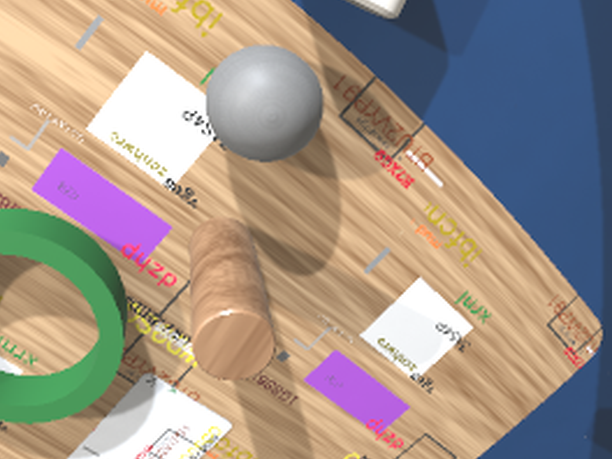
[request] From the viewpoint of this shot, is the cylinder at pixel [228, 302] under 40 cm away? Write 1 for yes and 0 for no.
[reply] 1
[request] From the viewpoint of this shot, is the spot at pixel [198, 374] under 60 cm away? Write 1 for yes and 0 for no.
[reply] 1
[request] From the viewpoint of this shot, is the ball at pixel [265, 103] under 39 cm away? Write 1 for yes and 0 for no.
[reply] 1
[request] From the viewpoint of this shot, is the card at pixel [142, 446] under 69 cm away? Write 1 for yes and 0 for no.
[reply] 1
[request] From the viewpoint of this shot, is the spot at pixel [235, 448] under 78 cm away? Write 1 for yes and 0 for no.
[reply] 1
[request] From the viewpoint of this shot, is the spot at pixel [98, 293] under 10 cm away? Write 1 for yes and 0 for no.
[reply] 0
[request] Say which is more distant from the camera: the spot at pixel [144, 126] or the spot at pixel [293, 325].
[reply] spot at pixel [293, 325]
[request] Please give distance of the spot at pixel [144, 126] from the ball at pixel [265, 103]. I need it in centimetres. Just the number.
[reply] 6.2
